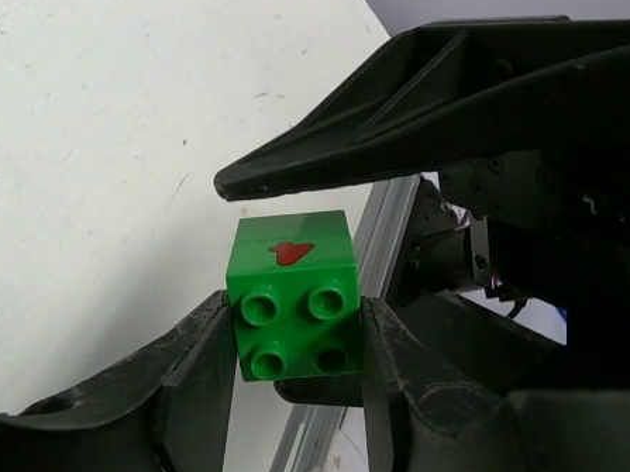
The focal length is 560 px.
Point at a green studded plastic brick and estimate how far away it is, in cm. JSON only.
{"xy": [293, 271], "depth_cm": 13.2}
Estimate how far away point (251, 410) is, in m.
0.36
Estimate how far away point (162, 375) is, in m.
0.09
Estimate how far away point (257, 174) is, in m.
0.14
